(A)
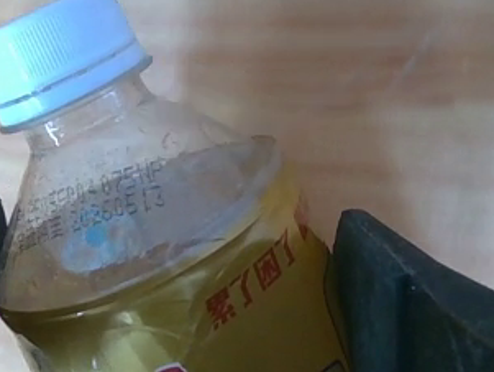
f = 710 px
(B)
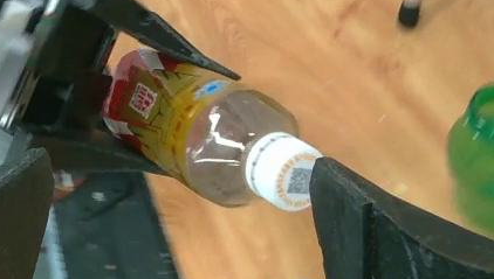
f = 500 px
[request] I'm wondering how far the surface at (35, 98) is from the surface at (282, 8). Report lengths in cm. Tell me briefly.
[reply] roughly 38.1 centimeters
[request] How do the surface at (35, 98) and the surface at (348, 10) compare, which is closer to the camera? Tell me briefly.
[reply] The surface at (35, 98) is closer to the camera.
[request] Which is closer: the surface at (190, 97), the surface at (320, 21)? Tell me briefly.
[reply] Closer: the surface at (190, 97)
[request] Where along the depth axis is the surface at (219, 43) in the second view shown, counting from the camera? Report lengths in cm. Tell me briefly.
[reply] Its depth is about 60.0 centimeters.
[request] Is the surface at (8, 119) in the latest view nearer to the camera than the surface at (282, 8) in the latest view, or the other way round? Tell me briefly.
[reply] the surface at (8, 119) in the latest view
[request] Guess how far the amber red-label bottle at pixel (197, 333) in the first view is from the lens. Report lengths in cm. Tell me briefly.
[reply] It's roughly 12.0 centimeters from the lens.
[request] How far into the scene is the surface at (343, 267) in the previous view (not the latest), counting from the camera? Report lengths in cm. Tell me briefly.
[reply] It's roughly 13.8 centimeters from the lens.
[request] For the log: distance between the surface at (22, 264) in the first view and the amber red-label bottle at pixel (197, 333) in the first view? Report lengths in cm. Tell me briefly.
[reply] About 3.5 centimeters apart.
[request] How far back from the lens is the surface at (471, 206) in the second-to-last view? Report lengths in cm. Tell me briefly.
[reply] The surface at (471, 206) in the second-to-last view sits about 19.1 centimeters away.
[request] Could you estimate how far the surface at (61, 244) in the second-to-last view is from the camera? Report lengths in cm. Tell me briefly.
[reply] The camera is 12.4 centimeters from the surface at (61, 244) in the second-to-last view.
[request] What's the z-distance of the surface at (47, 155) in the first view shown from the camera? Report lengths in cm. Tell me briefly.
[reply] It's about 13.0 centimeters away.
